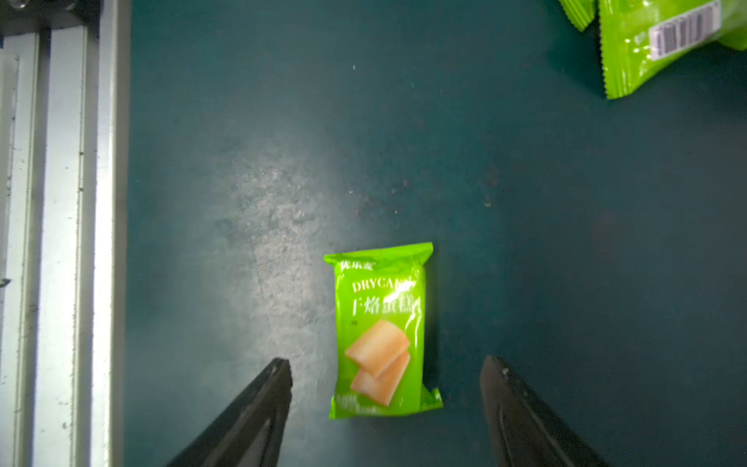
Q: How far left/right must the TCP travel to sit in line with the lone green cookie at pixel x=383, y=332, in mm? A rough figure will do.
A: right by 2
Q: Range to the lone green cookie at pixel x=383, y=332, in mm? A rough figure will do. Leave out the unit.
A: 118
